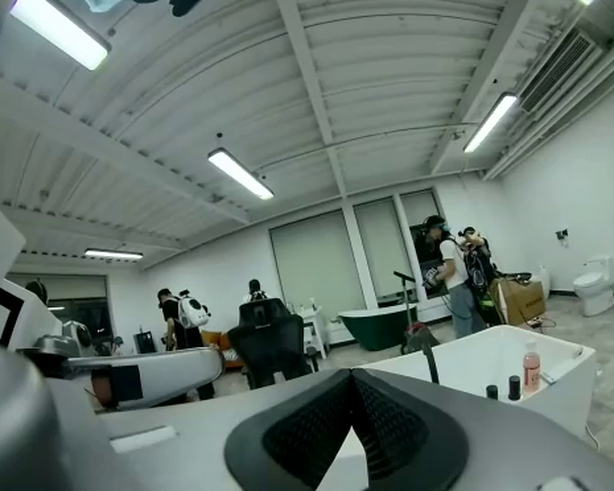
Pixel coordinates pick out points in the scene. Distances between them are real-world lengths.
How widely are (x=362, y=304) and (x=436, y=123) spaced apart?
10.051 feet

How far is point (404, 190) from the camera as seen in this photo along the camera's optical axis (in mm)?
3343

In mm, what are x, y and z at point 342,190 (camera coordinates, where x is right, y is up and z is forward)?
(569, 921, 3250)

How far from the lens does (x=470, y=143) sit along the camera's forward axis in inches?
75.86

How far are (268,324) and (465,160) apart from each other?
400.4 cm

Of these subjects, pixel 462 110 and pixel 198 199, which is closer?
pixel 462 110

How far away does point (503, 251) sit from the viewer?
2530 mm

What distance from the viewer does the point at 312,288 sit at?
363.2 cm

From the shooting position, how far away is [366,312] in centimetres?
301.9

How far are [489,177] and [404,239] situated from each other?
2105mm

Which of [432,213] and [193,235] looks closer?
[432,213]

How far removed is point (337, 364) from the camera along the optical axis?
8.321 ft

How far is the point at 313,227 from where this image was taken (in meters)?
3.80

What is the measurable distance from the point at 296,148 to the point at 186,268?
3629 mm

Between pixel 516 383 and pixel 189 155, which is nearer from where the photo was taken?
pixel 516 383

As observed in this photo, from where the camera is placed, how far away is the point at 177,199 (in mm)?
2799

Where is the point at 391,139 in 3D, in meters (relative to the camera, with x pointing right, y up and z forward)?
(1.057, 1.454, 2.358)

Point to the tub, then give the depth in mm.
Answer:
(510, 354), 655 mm
